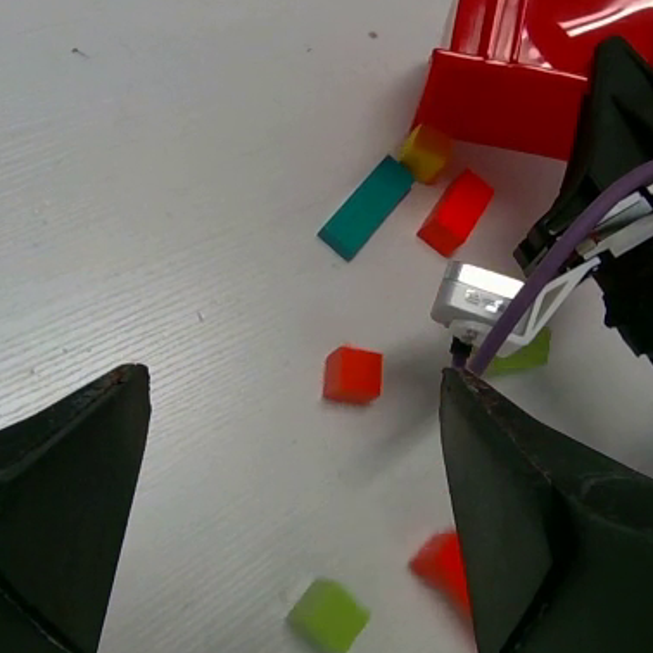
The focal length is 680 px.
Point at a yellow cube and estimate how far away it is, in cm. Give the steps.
Pixel: (425, 151)
Edges: (413, 173), (438, 132)
Apparent size = sqrt((438 - 413)^2 + (173 - 132)^2) = 48 px
Actual size: about 3.1 cm
Distance from the camera = focal length * actual size / apparent size = 680 * 3.1 / 48 = 43.9 cm
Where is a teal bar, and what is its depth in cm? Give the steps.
Pixel: (380, 194)
Edges: (352, 194), (384, 221)
Apparent size = sqrt((384 - 352)^2 + (221 - 194)^2) = 42 px
Actual size: about 2.6 cm
Distance from the camera = focal length * actual size / apparent size = 680 * 2.6 / 42 = 42.1 cm
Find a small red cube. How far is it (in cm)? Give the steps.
Pixel: (353, 368)
Edges: (326, 373), (381, 376)
Apparent size = sqrt((381 - 326)^2 + (376 - 373)^2) = 55 px
Actual size: about 3.1 cm
Distance from the camera = focal length * actual size / apparent size = 680 * 3.1 / 55 = 38.3 cm
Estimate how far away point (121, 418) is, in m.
0.13
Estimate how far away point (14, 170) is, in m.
0.36
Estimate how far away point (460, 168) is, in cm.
47.0
